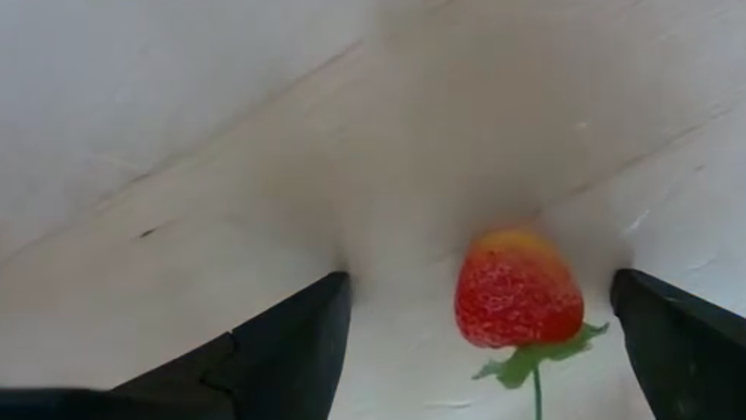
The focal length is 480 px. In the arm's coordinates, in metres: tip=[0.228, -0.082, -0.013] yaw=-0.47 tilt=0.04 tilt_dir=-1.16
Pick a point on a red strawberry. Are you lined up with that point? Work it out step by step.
Red strawberry: pixel (520, 291)
Spot straight below the gripper: (471, 293)
Offset right in the picture ≈ 0.007 m
Offset up in the picture ≈ 0.011 m
Picture right, in the arm's axes = (cos(yaw), sin(yaw)) = (cos(-0.47), sin(-0.47)) = (0.892, -0.453)
Picture up, in the arm's axes = (-sin(yaw), cos(yaw)) = (0.453, 0.892)
Move = offset right × picture right + offset up × picture up = 0.007 × (0.892, -0.453) + 0.011 × (0.453, 0.892) = (0.011, 0.007) m
New position = tip + move = (0.228, -0.082) + (0.011, 0.007) = (0.239, -0.075) m
Length of the move = √(0.011² + 0.007²) = 0.013 m
Lined up (within 0.02 m)? 0.013 < 0.02, so yes
